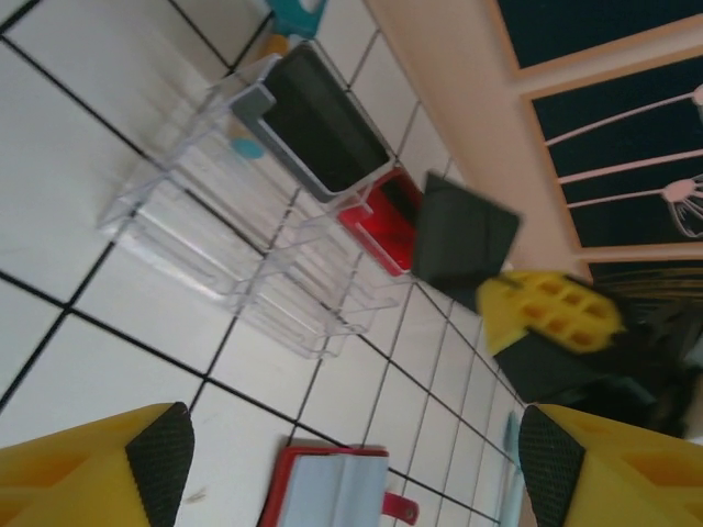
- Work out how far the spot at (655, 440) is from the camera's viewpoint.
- ~7 cm.
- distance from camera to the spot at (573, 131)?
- ~54 cm.
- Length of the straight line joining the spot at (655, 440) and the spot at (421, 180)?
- ~48 cm.
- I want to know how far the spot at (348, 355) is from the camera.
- ~42 cm.
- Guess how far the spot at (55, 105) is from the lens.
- ~23 cm.
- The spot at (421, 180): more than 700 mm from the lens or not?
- No.
